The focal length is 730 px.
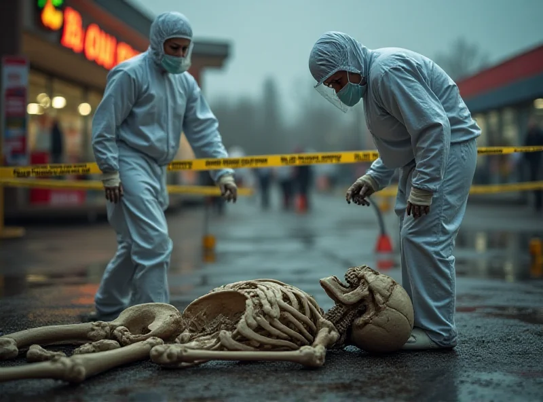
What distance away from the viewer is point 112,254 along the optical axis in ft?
34.5

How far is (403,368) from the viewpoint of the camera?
3852 millimetres

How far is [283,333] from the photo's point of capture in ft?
12.6

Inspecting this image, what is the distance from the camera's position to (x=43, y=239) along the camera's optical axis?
13102 millimetres

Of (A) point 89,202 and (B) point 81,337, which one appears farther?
(A) point 89,202

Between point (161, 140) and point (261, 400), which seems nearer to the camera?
point (261, 400)

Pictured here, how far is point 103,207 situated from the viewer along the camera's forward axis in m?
17.8

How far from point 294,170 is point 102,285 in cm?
1907

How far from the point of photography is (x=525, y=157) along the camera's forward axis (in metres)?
19.2

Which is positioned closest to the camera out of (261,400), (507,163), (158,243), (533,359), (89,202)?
(261,400)

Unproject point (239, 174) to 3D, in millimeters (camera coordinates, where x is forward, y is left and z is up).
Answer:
(28750, 1266, 1053)

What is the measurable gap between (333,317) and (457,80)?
114 ft

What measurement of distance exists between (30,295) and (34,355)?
297 cm

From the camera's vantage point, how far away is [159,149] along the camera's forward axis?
211 inches

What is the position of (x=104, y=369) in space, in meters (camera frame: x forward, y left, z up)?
(3.62, 0.82, -0.83)

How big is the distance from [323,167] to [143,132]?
169 feet

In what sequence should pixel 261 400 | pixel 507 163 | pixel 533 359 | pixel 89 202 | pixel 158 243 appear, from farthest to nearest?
pixel 507 163, pixel 89 202, pixel 158 243, pixel 533 359, pixel 261 400

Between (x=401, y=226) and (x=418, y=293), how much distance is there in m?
0.47

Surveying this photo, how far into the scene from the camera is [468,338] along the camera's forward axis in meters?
4.63

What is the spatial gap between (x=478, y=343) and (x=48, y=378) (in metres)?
2.53

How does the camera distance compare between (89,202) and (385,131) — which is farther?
(89,202)

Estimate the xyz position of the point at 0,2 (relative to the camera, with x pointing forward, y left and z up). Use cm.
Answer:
(1512, 560, 410)

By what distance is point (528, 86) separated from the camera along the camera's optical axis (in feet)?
82.8
